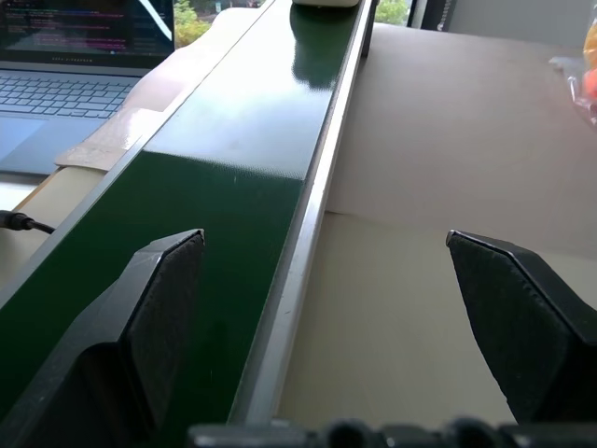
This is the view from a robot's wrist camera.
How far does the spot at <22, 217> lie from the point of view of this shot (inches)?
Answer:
around 6.8 inches
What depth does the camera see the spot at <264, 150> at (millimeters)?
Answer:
around 166 millimeters
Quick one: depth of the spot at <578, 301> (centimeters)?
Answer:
around 6.6 centimeters
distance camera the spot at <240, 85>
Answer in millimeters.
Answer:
around 213 millimeters
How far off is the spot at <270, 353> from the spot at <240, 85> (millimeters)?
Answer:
around 164 millimeters
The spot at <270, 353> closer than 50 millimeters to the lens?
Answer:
no
